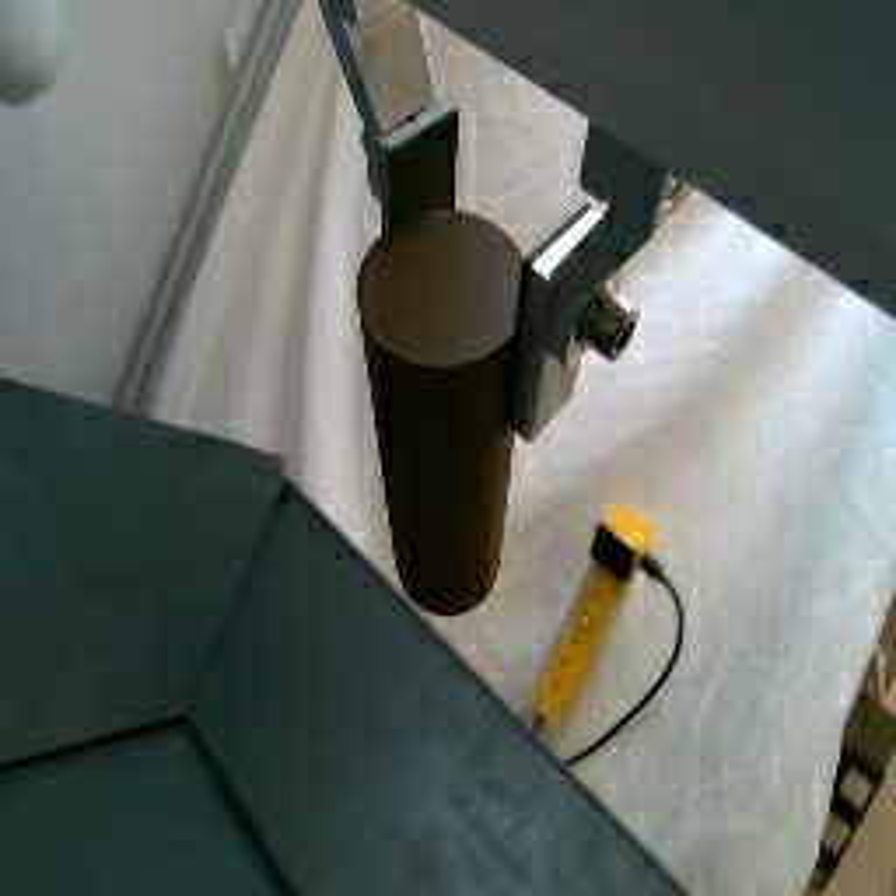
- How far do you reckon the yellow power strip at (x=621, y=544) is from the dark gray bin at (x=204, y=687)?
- 39.8 centimeters
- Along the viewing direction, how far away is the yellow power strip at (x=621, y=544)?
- 49.7 centimeters
